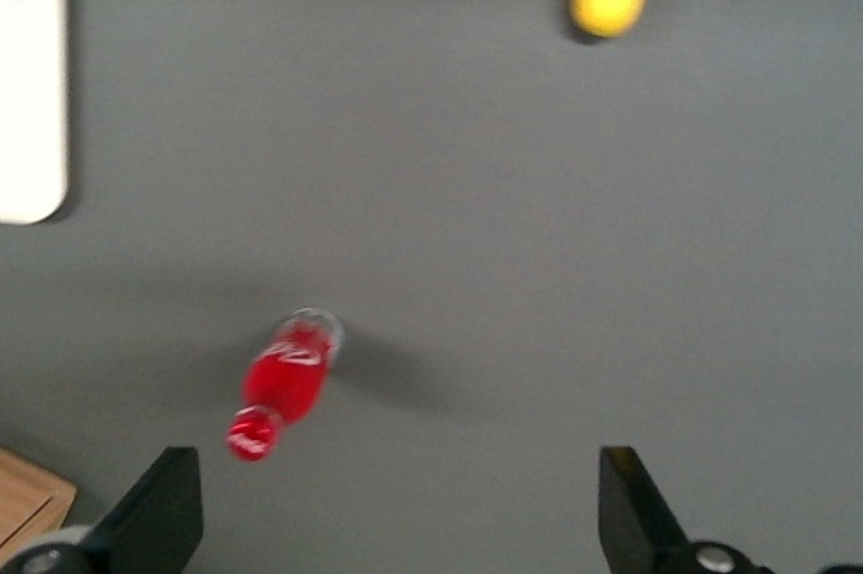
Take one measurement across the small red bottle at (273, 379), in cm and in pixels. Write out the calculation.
Physical size ≈ 5.1 cm
Opposite edges: (251, 368), (315, 400)
Size in pixels = √((315 - 251)² + (400 - 368)²) = 72 px
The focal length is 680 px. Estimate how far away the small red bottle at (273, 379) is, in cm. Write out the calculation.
Distance = focal length × physical size / size in pixels = 680 × 5.1 / 72 = 48.2 cm
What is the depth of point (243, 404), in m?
0.61
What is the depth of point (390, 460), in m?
0.62
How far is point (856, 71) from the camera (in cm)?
55.2
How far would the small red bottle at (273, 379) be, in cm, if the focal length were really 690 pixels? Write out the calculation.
Distance = focal length × physical size / size in pixels = 690 × 5.1 / 72 = 48.9 cm
